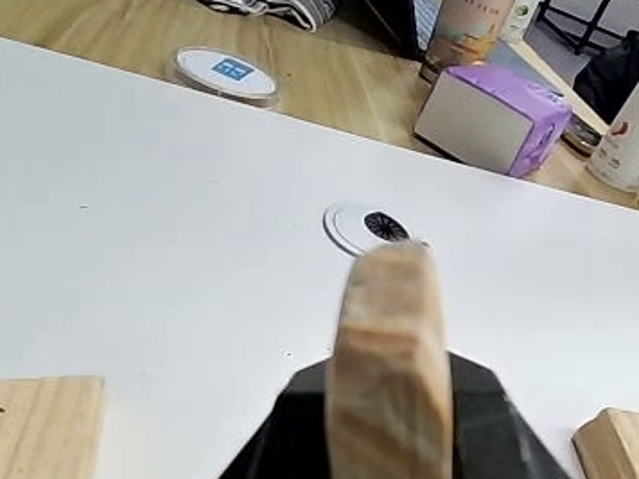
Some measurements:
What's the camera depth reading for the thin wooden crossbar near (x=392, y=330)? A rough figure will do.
2 inches

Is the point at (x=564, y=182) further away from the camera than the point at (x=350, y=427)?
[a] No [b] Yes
b

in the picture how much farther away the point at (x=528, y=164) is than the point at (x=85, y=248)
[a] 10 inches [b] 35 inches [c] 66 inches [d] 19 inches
a

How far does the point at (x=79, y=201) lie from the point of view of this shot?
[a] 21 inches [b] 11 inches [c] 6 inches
b

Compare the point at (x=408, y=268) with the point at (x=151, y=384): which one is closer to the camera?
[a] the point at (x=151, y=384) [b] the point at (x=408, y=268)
b

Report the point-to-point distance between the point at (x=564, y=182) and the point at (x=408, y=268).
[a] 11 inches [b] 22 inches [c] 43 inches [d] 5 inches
b

